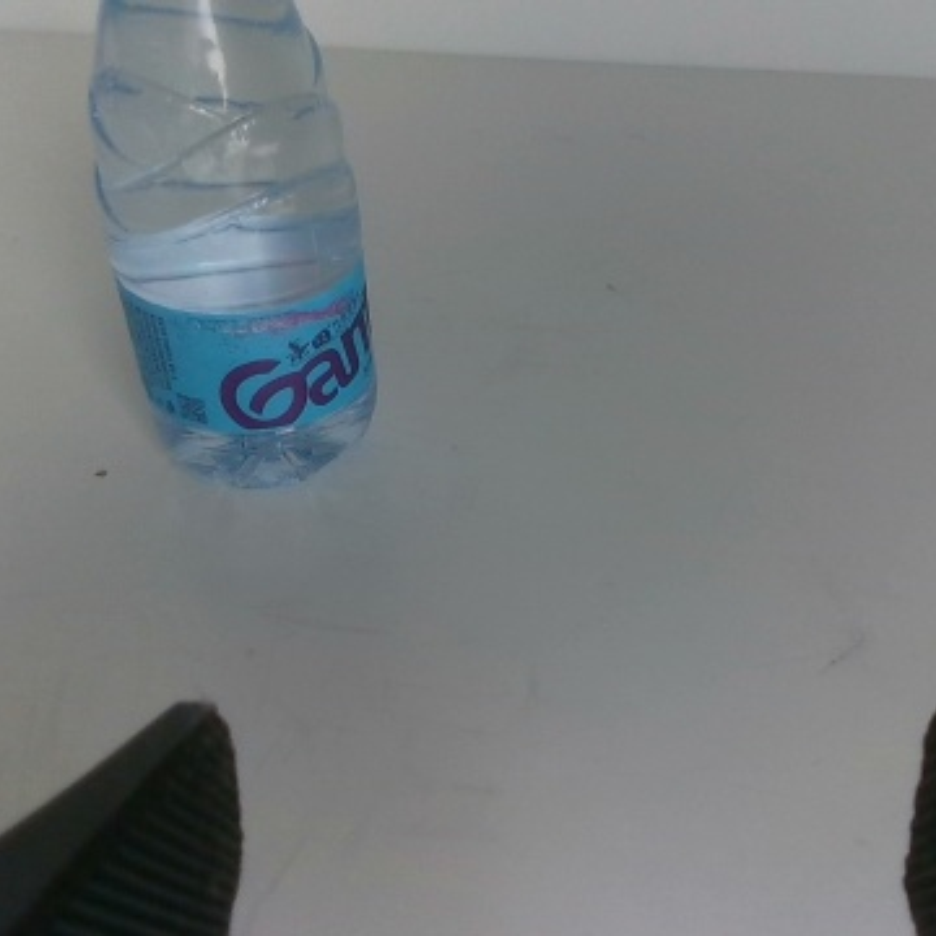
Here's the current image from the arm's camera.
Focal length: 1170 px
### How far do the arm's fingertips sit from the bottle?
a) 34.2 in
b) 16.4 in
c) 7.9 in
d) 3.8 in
c

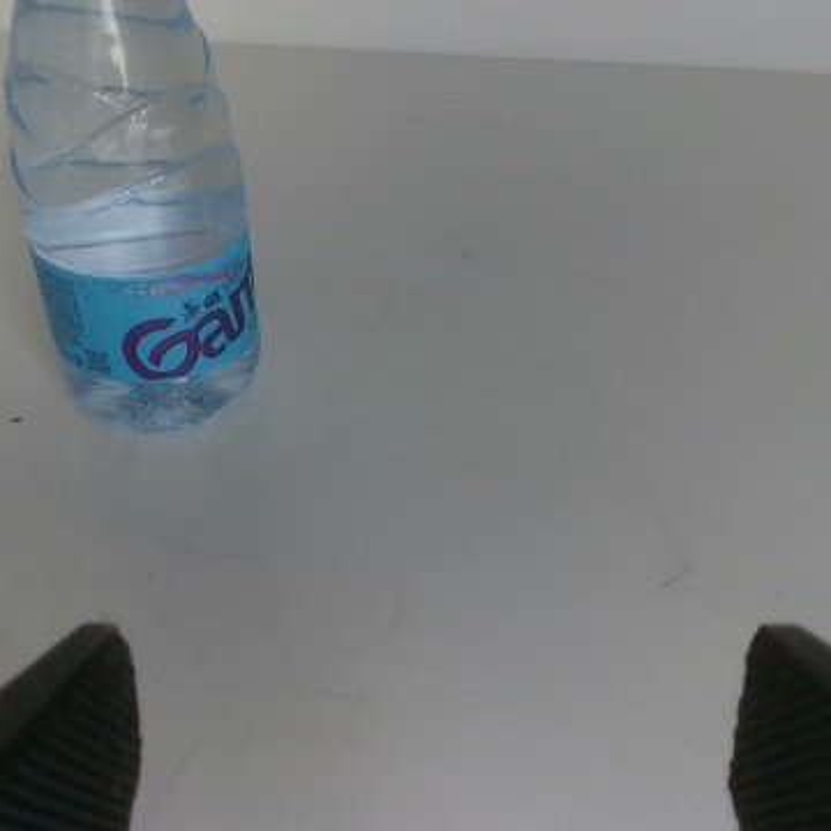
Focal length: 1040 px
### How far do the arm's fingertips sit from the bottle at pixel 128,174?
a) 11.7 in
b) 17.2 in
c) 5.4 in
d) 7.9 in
d

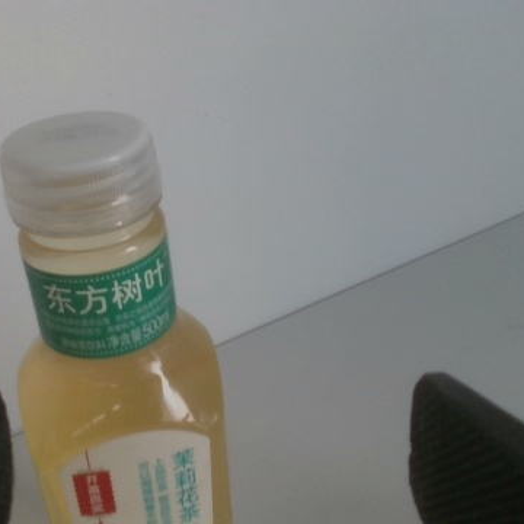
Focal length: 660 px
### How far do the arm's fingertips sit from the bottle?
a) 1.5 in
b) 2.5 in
b

